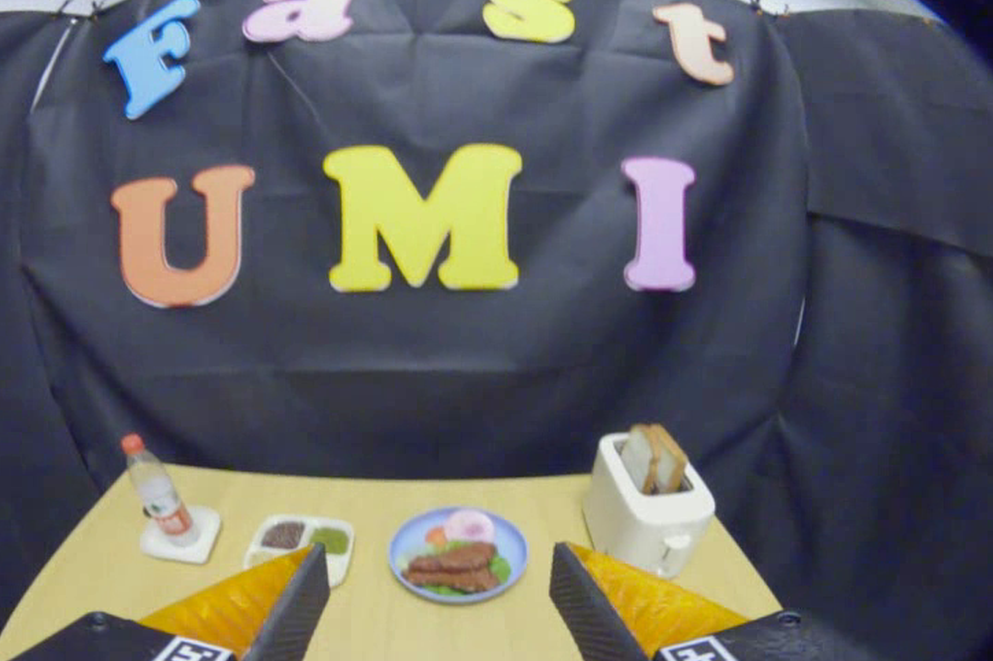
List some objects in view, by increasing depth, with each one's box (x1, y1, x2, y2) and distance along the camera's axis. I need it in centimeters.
white toaster: [583, 432, 715, 579], 48.4 cm
plastic bottle: [122, 433, 200, 546], 51.3 cm
bread slice: [645, 424, 689, 495], 56.1 cm
brown meat: [410, 543, 496, 572], 56.9 cm
bread slice: [620, 424, 657, 495], 60.2 cm
blue plate: [388, 506, 528, 605], 62.4 cm
orange letter: [111, 165, 254, 309], 69.2 cm
yellow letter: [324, 144, 521, 292], 76.6 cm

